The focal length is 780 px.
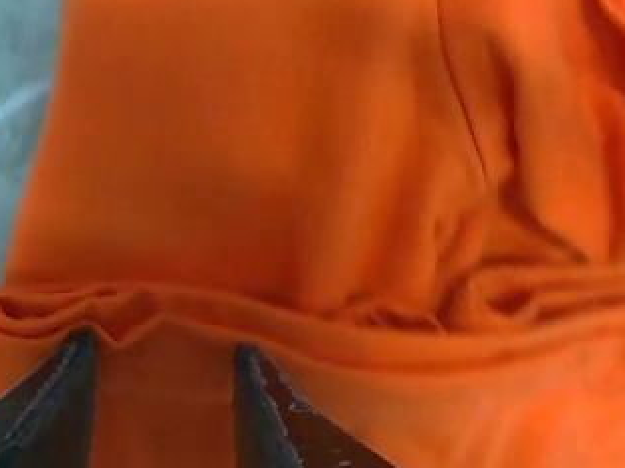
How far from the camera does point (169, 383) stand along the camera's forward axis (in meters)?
0.150

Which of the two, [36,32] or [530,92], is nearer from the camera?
[36,32]

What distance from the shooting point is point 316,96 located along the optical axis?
0.476 ft

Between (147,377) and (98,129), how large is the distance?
0.049 m

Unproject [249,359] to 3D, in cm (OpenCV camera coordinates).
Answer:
(-1.1, 2.1, 13.1)

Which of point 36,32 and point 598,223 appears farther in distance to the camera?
point 598,223

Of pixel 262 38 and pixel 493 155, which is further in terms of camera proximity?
pixel 493 155

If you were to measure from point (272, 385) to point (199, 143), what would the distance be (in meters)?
0.047

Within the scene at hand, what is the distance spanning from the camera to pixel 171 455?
156mm

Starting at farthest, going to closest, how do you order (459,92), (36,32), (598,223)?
(598,223) > (459,92) > (36,32)

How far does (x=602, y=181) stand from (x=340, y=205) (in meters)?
0.060

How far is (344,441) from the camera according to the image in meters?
0.097

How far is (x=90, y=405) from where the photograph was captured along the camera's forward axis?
5.42 inches

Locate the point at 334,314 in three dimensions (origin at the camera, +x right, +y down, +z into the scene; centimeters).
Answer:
(0.4, 1.6, 15.8)

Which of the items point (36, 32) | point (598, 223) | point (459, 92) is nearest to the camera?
point (36, 32)

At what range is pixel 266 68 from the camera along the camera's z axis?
0.462 ft

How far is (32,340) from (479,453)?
104 mm

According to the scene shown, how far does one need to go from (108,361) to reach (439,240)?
0.071 meters

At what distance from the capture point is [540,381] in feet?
0.591

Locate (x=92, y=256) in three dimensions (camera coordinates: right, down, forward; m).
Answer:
(-0.041, 0.004, 0.139)

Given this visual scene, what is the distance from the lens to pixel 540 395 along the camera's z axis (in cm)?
18.3

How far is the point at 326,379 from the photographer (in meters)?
0.158

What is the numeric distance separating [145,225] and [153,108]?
0.021 metres
